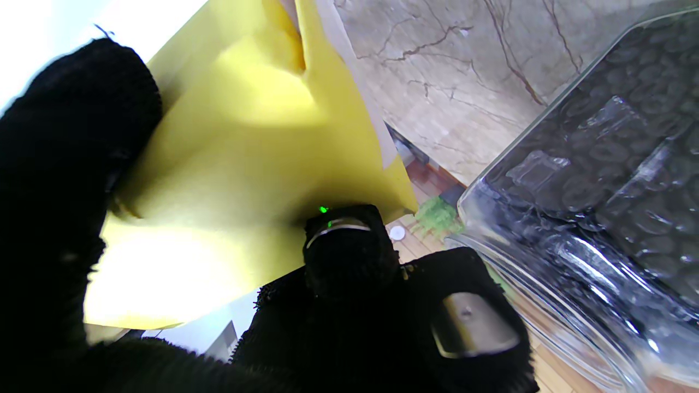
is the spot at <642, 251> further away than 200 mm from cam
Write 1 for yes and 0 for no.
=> 0
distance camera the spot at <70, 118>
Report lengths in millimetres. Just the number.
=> 80
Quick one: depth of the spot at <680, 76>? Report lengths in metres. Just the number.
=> 0.101
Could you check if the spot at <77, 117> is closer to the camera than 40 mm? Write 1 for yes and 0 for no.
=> 0
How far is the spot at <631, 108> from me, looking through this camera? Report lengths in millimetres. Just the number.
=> 107
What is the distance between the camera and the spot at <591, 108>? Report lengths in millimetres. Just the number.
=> 118
